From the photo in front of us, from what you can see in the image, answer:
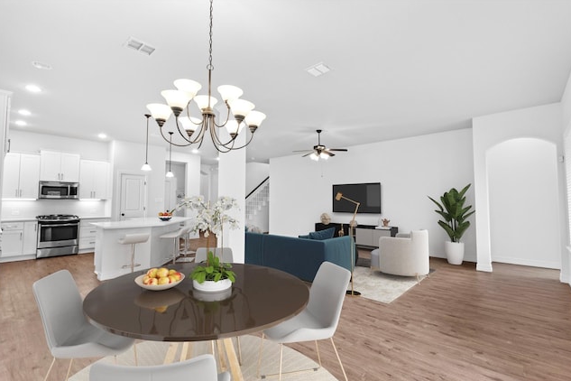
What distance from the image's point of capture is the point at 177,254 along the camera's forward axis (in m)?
6.10

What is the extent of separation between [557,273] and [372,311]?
170 inches

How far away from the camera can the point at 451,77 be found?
357cm

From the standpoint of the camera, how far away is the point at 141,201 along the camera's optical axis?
753 centimetres

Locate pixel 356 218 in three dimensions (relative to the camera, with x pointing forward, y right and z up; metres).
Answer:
(7.87, 2.09, -0.81)

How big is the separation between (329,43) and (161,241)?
190 inches

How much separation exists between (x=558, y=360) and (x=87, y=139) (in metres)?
9.26

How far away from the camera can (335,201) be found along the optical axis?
27.4 feet

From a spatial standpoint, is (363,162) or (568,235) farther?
(363,162)

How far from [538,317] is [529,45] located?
3056mm

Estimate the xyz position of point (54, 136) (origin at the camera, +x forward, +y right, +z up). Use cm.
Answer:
(661, -569, 132)

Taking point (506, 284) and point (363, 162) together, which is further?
point (363, 162)

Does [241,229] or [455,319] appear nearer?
[455,319]

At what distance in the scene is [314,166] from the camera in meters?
8.95

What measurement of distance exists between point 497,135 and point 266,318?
5.74 m

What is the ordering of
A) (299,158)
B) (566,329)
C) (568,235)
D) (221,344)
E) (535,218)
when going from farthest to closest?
(299,158) → (535,218) → (568,235) → (566,329) → (221,344)

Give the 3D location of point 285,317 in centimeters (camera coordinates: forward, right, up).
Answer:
(136, 0, -64)

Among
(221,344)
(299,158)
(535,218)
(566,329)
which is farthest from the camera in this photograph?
(299,158)

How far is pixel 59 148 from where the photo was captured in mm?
6660

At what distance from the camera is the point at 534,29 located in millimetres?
2613

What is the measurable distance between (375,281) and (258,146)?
503 centimetres

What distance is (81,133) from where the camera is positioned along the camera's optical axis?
637 centimetres

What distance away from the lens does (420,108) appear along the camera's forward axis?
15.7 ft
